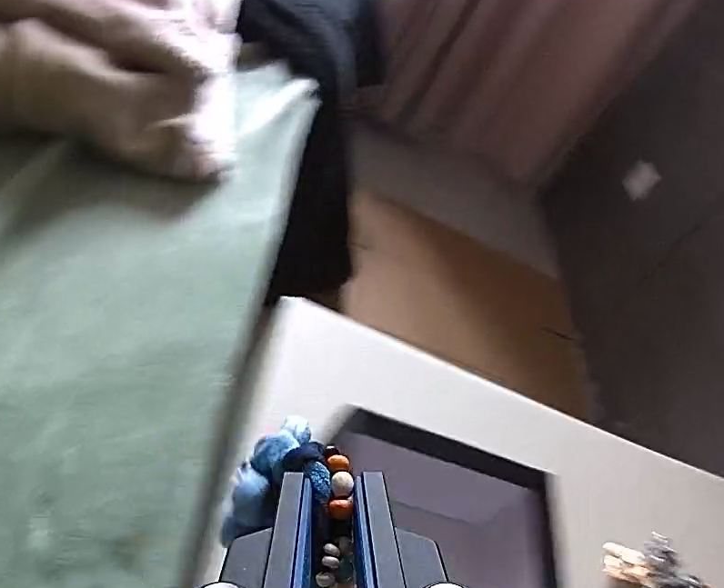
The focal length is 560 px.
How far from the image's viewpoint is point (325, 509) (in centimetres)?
12.4

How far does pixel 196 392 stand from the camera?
26.0 centimetres

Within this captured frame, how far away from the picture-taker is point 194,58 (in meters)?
0.361

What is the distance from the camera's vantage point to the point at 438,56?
145.4 centimetres

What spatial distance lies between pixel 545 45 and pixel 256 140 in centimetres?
129.0

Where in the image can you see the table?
(625, 466)

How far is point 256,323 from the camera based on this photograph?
327 millimetres

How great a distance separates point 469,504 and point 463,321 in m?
0.934

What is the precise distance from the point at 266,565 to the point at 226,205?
311 millimetres

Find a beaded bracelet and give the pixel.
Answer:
(336,534)

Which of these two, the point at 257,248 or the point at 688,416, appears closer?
the point at 257,248

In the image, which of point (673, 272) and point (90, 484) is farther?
point (673, 272)

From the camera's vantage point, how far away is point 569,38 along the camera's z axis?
1.389 metres

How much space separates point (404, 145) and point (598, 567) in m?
1.462

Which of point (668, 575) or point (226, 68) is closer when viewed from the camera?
point (668, 575)

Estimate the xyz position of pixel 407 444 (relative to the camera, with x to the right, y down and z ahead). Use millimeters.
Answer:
(19, 62, 225)

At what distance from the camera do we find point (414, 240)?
51.13 inches

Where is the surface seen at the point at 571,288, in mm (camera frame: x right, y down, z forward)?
(562, -22, 1431)

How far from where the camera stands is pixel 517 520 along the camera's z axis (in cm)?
23.6
